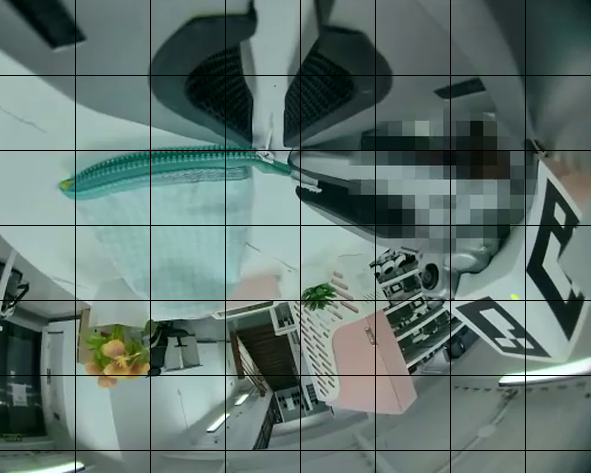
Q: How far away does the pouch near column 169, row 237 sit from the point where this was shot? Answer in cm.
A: 12.5
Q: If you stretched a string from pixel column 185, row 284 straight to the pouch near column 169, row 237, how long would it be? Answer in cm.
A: 6.0
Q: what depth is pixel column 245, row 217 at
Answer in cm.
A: 14.7
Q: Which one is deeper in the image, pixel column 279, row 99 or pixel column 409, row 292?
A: pixel column 409, row 292
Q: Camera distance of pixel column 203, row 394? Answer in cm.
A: 280.7
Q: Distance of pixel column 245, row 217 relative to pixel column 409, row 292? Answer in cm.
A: 335.7
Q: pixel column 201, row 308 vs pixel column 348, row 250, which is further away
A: pixel column 348, row 250
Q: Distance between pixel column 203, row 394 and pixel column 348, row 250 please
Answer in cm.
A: 474.3
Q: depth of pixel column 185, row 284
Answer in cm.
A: 15.8
